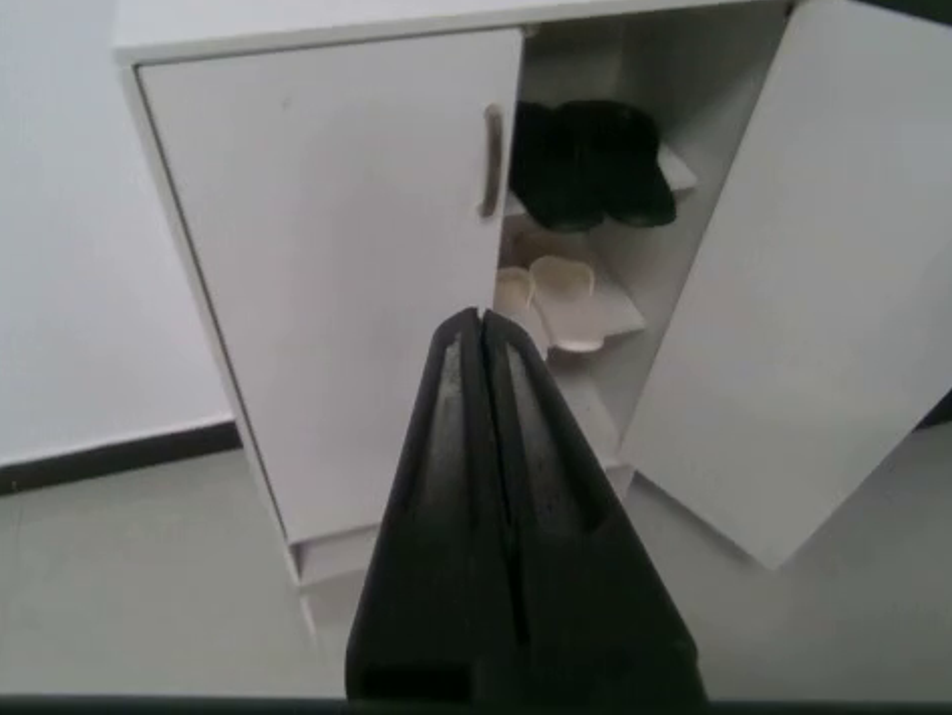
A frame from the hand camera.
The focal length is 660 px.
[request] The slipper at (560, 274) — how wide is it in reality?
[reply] 71 millimetres
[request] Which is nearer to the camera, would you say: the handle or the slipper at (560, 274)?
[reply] the handle
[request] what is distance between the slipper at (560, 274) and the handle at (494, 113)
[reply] 407 millimetres
